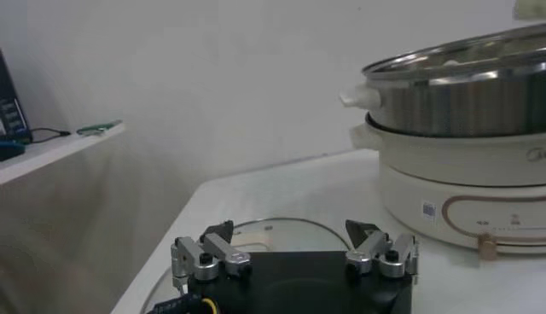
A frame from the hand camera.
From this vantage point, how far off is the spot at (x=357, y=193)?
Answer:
52.1 centimetres
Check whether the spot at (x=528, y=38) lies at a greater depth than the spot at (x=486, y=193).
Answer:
Yep
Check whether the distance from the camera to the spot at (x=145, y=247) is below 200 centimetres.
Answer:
Yep
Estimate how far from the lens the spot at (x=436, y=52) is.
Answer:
46.9 centimetres
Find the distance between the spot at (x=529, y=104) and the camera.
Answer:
24.6 centimetres
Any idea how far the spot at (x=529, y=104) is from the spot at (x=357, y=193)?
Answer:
30.6 centimetres
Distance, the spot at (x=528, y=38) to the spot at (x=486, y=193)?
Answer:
28.7 centimetres
